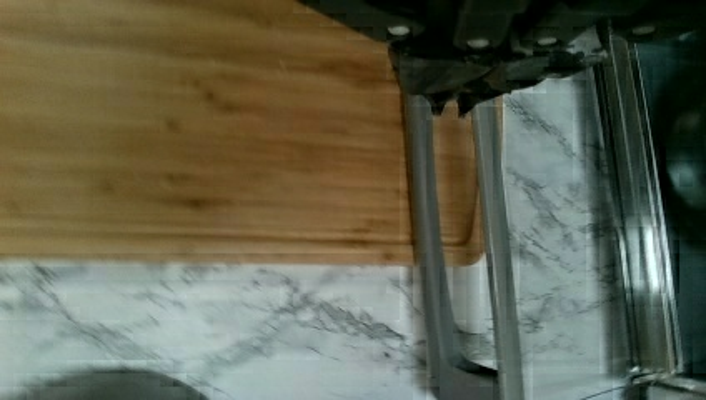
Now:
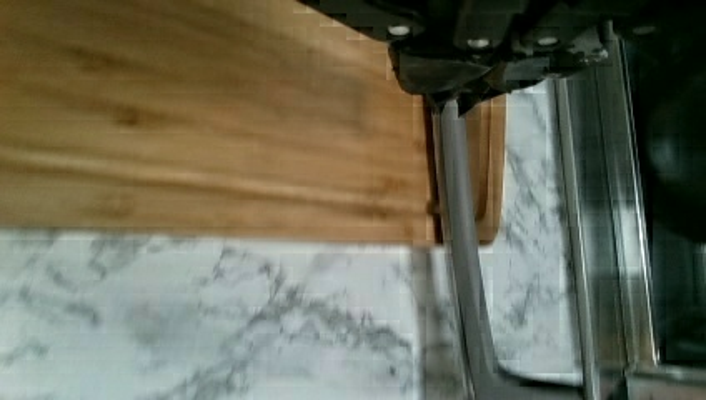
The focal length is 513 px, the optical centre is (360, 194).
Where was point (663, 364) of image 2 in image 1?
[683, 375]
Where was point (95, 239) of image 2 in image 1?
[183, 265]
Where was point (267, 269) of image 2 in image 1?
[287, 281]
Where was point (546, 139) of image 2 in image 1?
[574, 164]
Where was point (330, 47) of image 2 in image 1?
[323, 138]
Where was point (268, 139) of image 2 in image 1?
[276, 204]
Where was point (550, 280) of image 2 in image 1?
[575, 292]
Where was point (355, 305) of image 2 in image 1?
[355, 307]
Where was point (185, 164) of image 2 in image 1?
[223, 224]
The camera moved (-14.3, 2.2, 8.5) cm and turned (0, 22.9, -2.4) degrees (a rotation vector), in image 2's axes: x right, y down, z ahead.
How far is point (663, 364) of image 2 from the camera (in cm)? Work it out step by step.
Match in image 1: (683, 375)
Lens distortion: small
Without the rotation = (683, 375) rotated by (0, -22.9, 2.4) degrees = (438, 357)
Shift in x = 438 − 663 = -225 px
Pixels from centre = 438 − 360 = 78 px
Depth = (focal length × move right − pixels from centre × move ahead) / shift = (513 × (-14.3) − 78 × 8.5) / (-225) = (-7335.9 − 663) / (-225) = -7998.9 / (-225) = 35.6 cm
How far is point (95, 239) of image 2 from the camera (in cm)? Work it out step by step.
Match in image 1: (183, 265)
Lens distortion: small
Without the rotation = (183, 265) rotated by (0, -22.9, 2.4) degrees = (-105, 270)
Shift in x = -105 − 95 = -200 px
Pixels from centre = -105 − 360 = -465 px
Depth = (focal length × move right − pixels from centre × move ahead) / shift = (513 × (-14.3) − (-465) × 8.5) / (-200) = (-7335.9 − (-3952.5)) / (-200) = -3383.4 / (-200) = 16.9 cm
